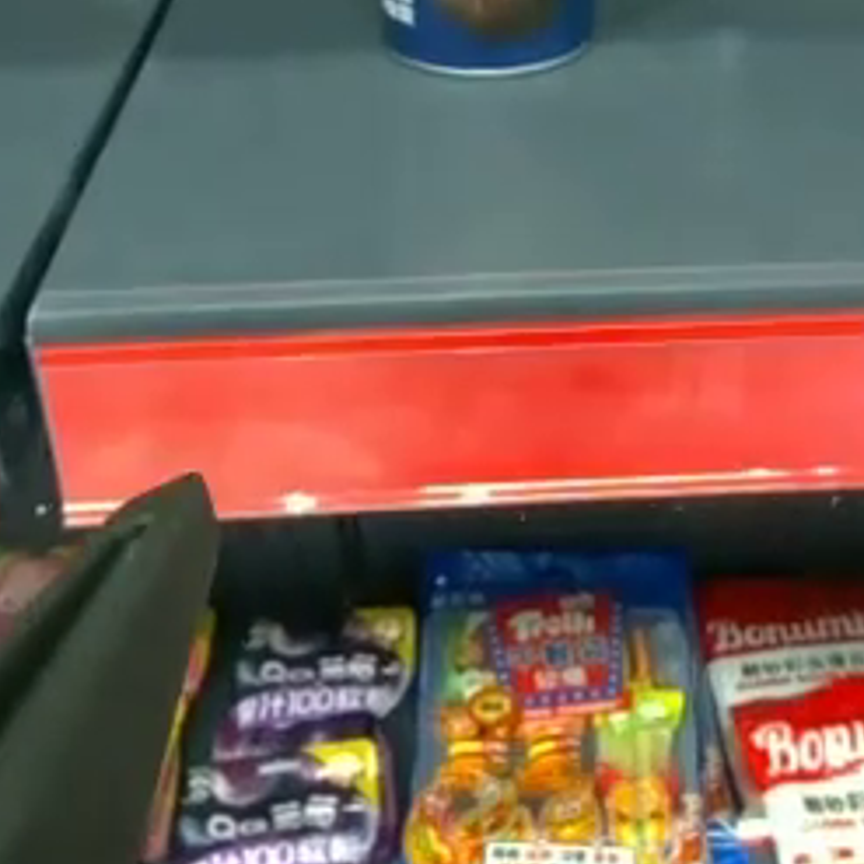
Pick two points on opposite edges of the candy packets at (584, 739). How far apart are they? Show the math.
Physical size: about 14.6 cm
Edge pixels: (425, 739), (697, 739)
Apparent size = 697 - 425 = 272 px
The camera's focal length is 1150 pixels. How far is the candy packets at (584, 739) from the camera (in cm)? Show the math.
Distance from the camera = focal length * physical size / apparent size = 1150 * 14.6 / 272 = 61.7 cm
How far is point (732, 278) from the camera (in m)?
0.251
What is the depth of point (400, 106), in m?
0.315
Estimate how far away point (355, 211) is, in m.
0.273
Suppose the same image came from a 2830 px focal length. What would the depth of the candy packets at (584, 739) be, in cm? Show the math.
Distance from the camera = focal length * physical size / apparent size = 2830 * 14.6 / 272 = 151.9 cm
